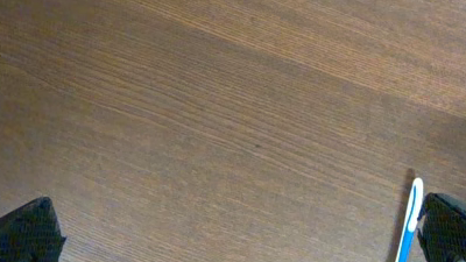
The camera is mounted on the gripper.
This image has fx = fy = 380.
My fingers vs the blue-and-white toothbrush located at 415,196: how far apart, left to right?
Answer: For the blue-and-white toothbrush located at 415,196: 16.4 cm right.
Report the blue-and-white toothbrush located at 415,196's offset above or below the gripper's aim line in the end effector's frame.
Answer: In the end effector's frame, the vertical correction needed to align with the blue-and-white toothbrush located at 415,196 is 18.6 cm down.
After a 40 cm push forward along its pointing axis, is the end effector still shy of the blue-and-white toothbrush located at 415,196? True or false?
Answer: false
